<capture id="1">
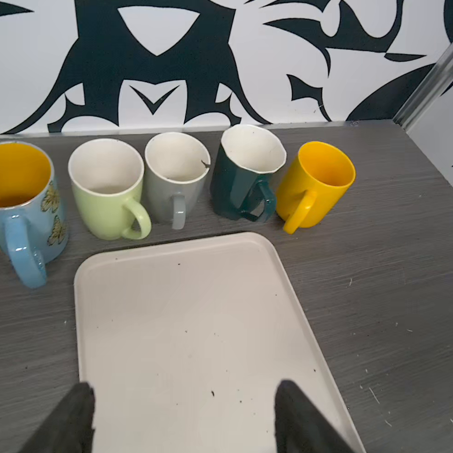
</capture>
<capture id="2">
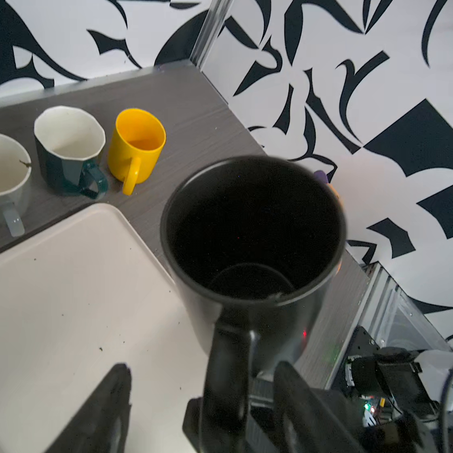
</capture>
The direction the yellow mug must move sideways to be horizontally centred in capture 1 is left.
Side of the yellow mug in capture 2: left.
